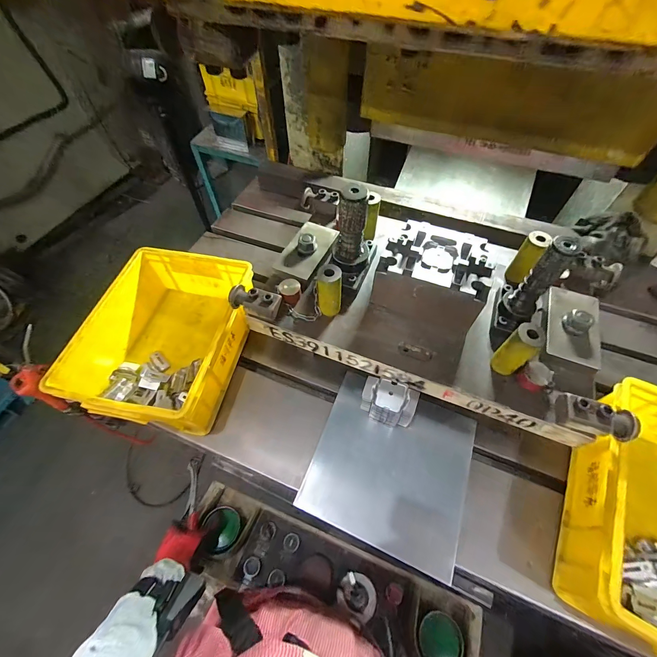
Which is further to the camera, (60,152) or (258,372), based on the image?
(60,152)

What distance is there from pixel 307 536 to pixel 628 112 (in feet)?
2.404

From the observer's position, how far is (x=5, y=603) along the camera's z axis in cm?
128.4

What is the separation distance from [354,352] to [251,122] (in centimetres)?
123.0

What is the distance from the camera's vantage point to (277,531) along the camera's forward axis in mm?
624

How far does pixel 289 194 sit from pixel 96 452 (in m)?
1.593

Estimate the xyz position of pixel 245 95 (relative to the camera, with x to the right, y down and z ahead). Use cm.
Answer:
(-32.3, -91.0, 124.5)

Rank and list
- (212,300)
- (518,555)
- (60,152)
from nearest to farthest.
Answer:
1. (518,555)
2. (212,300)
3. (60,152)

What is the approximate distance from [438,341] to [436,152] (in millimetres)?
909

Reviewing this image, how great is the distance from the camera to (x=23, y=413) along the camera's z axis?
169.3 cm

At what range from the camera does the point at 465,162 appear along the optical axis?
1148mm

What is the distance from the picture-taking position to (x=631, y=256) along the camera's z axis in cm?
74.4

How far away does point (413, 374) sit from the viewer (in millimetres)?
524

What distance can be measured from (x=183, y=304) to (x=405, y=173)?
3.015ft

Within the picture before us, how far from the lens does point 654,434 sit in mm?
575

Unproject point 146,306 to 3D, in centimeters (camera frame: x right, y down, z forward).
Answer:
(-41.1, -4.9, 72.2)

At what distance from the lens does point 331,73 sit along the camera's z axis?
27.9 centimetres

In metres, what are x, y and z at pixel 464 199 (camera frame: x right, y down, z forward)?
(0.498, -0.473, 1.169)

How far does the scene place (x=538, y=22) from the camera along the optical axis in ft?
0.329

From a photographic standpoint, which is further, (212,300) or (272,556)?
(212,300)

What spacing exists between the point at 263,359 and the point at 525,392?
1.598ft

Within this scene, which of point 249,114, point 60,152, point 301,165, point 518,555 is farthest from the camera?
point 60,152
